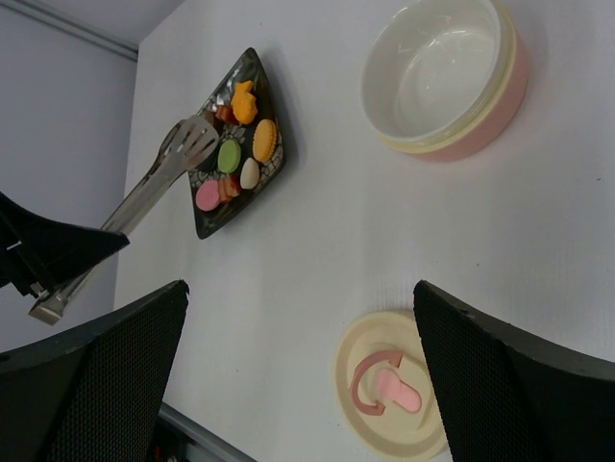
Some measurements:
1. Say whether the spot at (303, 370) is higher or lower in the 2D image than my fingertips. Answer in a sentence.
In the 2D image, the spot at (303, 370) appears lower than the fingertips.
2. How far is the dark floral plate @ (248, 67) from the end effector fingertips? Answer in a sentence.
Measured from the fingertips, the dark floral plate is 15.8 inches away.
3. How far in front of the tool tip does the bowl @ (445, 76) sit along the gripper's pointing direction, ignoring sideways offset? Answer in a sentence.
The gripper's remaining advance to be level with the bowl @ (445, 76) is 8.0 inches.
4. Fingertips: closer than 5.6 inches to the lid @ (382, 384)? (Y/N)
N
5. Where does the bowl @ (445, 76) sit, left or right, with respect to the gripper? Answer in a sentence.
From the hand's current position, the bowl @ (445, 76) is to the right.
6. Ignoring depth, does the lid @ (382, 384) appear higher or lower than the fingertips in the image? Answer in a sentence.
In the image, the lid @ (382, 384) appears lower than the fingertips.
